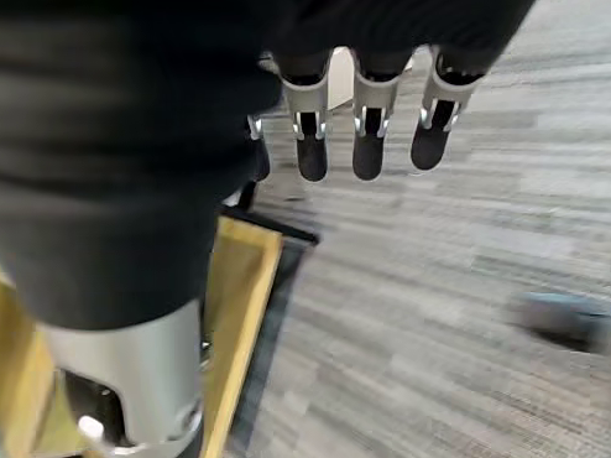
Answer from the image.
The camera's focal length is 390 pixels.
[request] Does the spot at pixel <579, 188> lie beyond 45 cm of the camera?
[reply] Yes
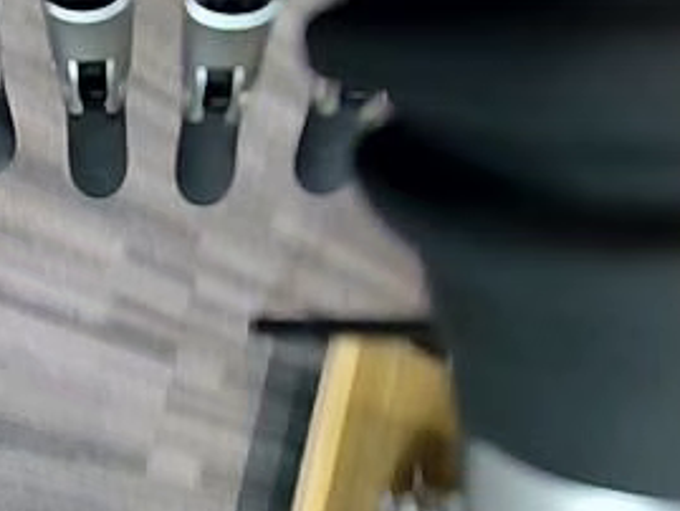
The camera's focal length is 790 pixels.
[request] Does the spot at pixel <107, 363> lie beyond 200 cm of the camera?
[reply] No
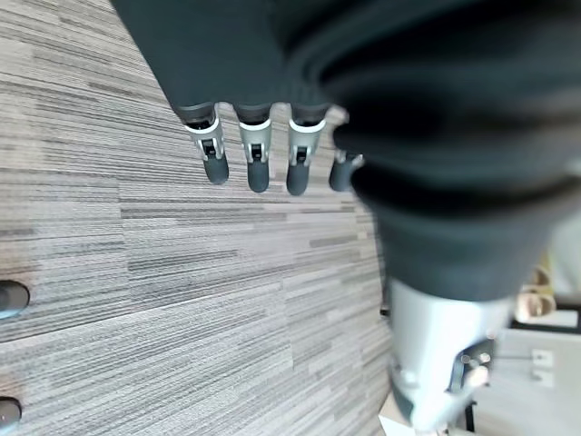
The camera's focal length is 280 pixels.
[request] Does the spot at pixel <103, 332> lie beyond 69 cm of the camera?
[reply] No
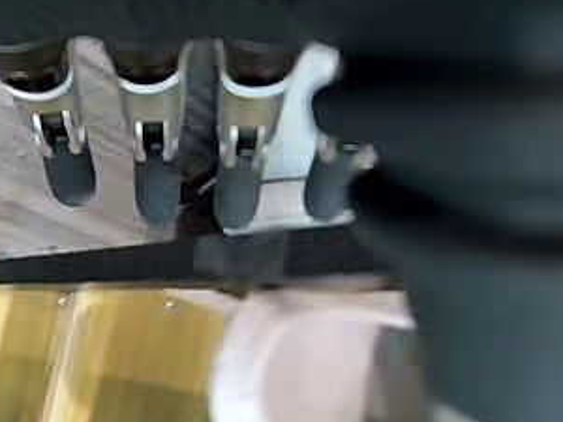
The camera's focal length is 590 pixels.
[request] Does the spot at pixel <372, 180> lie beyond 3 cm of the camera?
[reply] Yes
